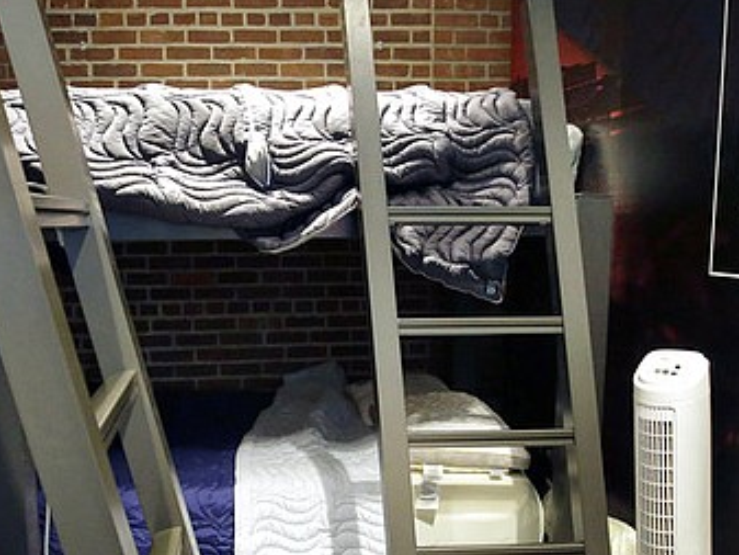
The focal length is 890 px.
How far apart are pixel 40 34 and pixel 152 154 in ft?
2.98

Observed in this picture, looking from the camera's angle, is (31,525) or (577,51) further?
(577,51)

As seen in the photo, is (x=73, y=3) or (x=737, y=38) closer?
(x=737, y=38)

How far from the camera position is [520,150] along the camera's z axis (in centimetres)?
229

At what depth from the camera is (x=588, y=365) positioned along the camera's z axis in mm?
2044

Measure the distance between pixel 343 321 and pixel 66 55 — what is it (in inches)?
60.8

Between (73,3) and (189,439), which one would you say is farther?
(73,3)

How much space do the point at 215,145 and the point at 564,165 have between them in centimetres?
83

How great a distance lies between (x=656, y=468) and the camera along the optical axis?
187 cm

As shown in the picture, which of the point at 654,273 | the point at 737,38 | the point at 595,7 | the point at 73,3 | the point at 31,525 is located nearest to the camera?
the point at 31,525

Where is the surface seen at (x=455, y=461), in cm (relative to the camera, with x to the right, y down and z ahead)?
(21, 48, 227)

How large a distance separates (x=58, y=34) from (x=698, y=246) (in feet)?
8.59

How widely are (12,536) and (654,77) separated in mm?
1857

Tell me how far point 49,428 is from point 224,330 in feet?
9.32

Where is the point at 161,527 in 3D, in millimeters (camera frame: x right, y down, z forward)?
(-321, 385, 1314)

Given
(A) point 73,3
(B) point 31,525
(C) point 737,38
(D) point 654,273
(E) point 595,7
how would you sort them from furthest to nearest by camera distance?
1. (A) point 73,3
2. (E) point 595,7
3. (D) point 654,273
4. (C) point 737,38
5. (B) point 31,525

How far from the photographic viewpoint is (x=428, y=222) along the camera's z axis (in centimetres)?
215

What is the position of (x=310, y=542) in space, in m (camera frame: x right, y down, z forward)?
(-0.15, 0.68, 2.22)

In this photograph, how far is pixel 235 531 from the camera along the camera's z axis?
2195mm

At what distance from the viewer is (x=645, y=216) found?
2.40 metres

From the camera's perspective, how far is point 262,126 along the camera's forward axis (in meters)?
2.22

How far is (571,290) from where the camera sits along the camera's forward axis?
2.07m

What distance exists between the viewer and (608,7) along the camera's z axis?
8.80 ft
